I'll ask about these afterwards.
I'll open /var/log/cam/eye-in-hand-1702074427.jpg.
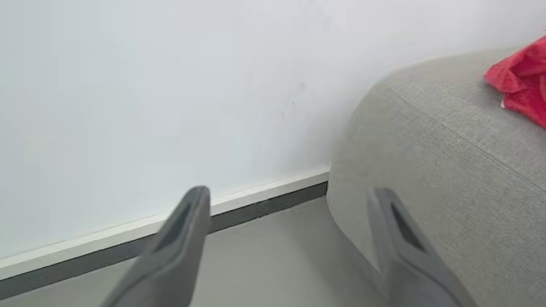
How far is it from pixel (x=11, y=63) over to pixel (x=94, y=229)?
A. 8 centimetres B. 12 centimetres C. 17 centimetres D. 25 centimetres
D
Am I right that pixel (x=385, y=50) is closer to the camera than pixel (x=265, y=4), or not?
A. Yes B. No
B
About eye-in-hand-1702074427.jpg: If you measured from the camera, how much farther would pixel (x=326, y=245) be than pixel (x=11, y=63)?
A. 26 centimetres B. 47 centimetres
A
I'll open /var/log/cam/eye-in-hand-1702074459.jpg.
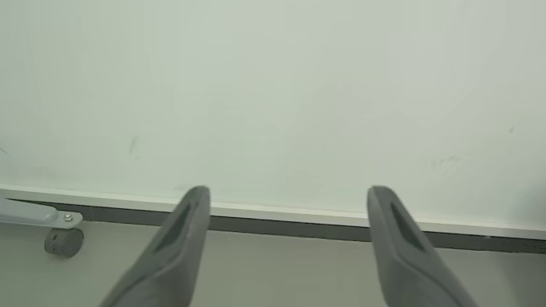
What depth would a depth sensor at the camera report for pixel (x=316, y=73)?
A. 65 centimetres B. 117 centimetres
A
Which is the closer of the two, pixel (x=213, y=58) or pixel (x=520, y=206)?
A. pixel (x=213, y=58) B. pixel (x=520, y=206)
A
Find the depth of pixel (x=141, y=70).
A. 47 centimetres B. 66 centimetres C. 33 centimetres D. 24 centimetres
B
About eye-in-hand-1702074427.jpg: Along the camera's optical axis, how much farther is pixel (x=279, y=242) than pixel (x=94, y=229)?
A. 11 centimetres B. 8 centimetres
A
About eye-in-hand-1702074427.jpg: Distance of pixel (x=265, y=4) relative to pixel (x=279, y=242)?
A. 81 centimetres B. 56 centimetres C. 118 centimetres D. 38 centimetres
D
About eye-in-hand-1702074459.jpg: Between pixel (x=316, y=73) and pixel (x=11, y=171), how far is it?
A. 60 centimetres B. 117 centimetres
A
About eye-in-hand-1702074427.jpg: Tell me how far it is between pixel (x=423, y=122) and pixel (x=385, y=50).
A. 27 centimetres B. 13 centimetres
A
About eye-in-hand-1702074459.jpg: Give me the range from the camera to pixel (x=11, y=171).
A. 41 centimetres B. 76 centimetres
B
